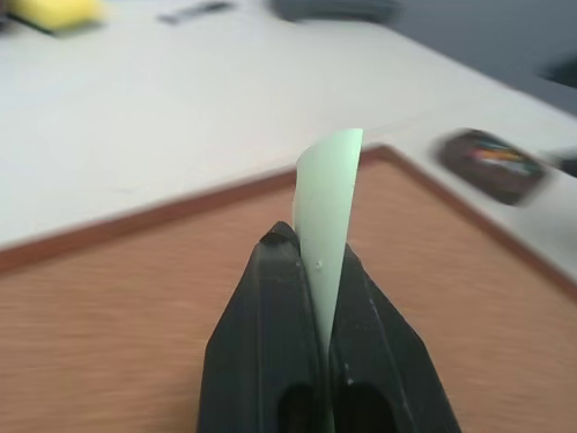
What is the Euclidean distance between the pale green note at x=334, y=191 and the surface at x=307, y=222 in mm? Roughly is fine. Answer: Approximately 8 millimeters.
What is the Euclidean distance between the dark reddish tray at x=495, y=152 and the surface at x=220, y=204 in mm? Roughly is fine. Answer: Approximately 281 millimeters.
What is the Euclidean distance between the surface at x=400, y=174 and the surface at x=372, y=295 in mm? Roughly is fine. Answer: Approximately 325 millimeters.
